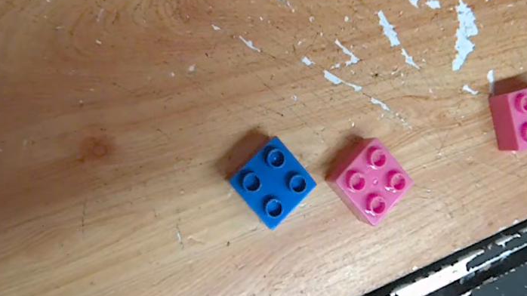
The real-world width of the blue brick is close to 0.03 m.
